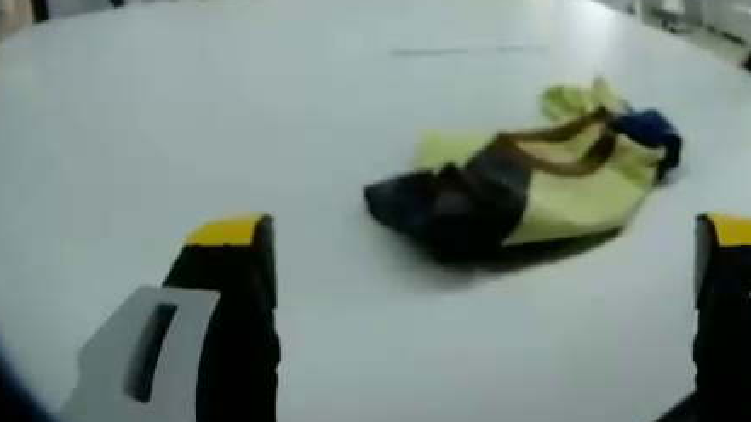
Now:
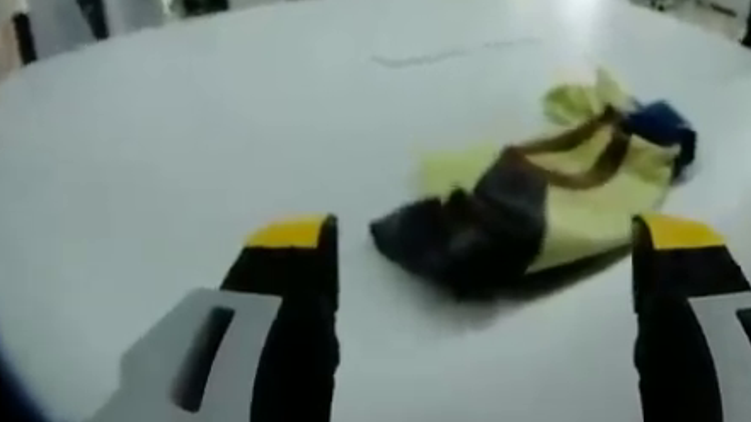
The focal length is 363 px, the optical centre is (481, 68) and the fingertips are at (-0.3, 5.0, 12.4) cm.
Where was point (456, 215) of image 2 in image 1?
[445, 184]
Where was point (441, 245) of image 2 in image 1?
[428, 210]
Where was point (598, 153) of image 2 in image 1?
[586, 148]
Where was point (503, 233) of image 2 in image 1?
[487, 204]
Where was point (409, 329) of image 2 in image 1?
[392, 284]
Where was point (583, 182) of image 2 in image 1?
[568, 171]
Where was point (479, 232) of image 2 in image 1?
[464, 200]
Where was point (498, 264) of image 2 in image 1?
[479, 234]
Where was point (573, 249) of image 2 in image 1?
[553, 228]
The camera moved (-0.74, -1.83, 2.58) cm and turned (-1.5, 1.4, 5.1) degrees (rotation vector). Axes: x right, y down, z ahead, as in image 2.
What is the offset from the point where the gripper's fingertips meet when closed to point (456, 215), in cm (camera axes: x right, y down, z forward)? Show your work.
Match in image 1: (445, 184)
Lens distortion: too large to triangulate
Depth ≈ 22.4 cm
Right of the camera ≈ -1.6 cm
Down from the camera ≈ 9.7 cm
From the fingertips = (right, down, depth) - fingertips = (-1.6, 9.7, 22.4) - (-0.3, 5.0, 12.4) = (-1.3, 4.7, 10.0) cm
Between the fingers? no
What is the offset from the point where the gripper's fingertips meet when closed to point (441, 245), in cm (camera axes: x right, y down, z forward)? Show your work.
Match in image 1: (428, 210)
Lens distortion: too large to triangulate
Depth ≈ 20.0 cm
Right of the camera ≈ -2.4 cm
Down from the camera ≈ 10.8 cm
From the fingertips = (right, down, depth) - fingertips = (-2.4, 10.8, 20.0) - (-0.3, 5.0, 12.4) = (-2.1, 5.8, 7.6) cm
Between the fingers? no
